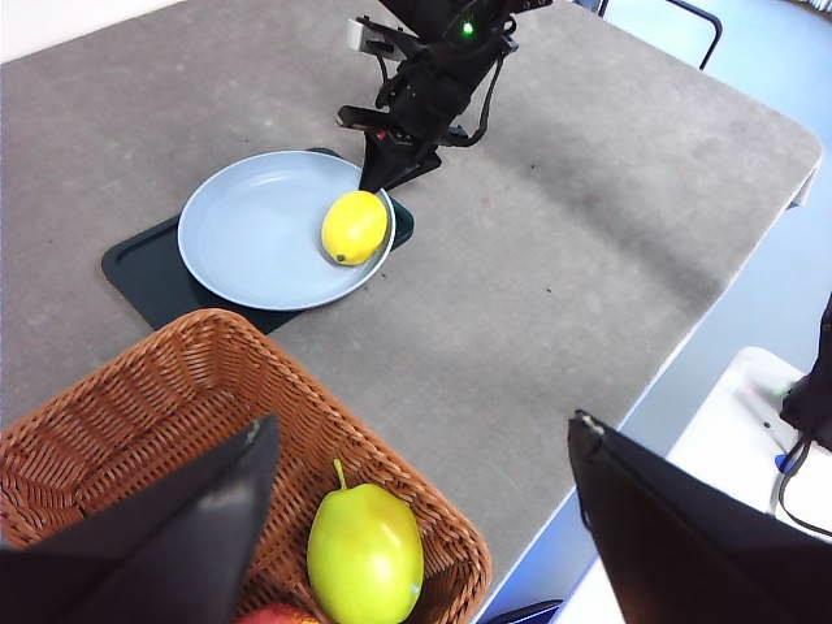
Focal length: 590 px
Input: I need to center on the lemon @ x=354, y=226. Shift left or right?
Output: left
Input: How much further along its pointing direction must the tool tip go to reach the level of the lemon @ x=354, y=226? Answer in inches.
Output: 16.7
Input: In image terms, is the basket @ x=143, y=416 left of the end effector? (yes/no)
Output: yes
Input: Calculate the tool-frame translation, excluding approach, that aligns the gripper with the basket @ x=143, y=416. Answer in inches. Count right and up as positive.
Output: (-8.3, -6.2)
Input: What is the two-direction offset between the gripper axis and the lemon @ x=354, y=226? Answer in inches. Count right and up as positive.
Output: (-2.6, -1.7)
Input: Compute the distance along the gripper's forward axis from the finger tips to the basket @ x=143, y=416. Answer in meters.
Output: 0.275
